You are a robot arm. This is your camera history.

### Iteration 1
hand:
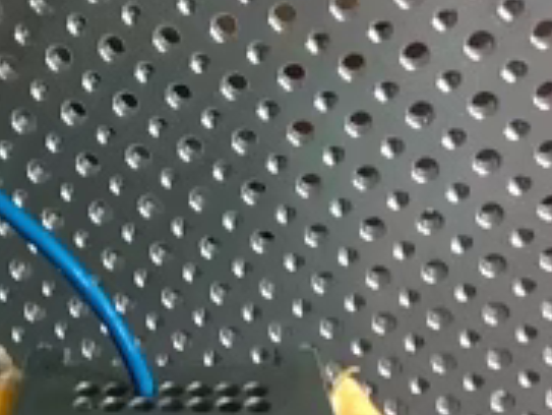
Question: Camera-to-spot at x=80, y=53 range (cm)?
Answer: 32.3cm


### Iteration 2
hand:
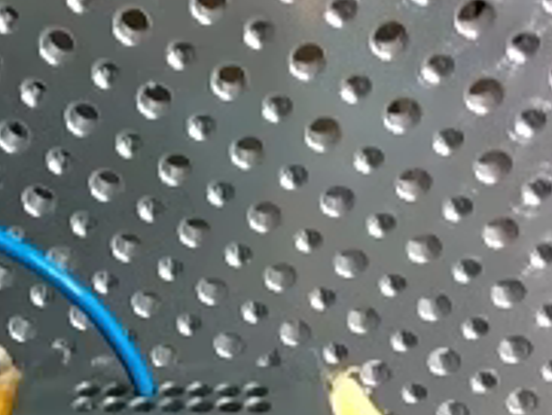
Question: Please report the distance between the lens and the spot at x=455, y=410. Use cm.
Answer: 29.1cm

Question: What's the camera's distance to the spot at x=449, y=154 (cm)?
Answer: 24.9cm

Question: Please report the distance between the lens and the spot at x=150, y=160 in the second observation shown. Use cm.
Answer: 24.7cm

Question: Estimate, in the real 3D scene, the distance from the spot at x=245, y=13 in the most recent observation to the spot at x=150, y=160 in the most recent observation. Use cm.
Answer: 4.6cm


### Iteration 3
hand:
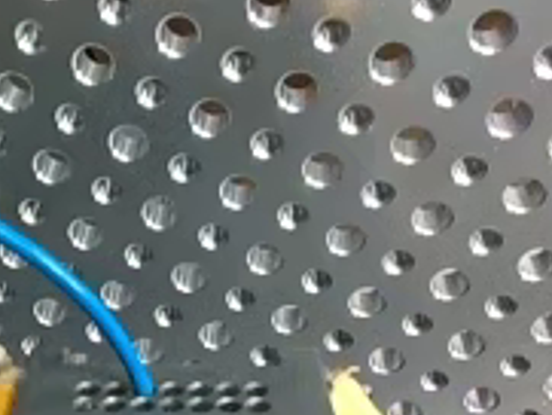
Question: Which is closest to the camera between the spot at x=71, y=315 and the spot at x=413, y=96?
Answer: the spot at x=413, y=96

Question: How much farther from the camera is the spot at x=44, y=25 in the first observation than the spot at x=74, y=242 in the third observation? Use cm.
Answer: 9.3cm

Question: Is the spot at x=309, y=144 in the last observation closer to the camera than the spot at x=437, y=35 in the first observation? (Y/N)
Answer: Y

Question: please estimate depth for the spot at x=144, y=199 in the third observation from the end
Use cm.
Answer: 34.5cm

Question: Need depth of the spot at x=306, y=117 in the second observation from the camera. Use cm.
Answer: 24.3cm

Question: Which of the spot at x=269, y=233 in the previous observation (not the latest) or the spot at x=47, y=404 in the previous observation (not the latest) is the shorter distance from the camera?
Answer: the spot at x=47, y=404 in the previous observation (not the latest)

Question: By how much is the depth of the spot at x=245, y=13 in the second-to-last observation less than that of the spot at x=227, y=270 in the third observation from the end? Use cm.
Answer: 12.4cm

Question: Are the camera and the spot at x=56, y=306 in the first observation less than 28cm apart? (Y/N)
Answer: N

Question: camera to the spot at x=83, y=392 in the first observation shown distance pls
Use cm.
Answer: 11.8cm

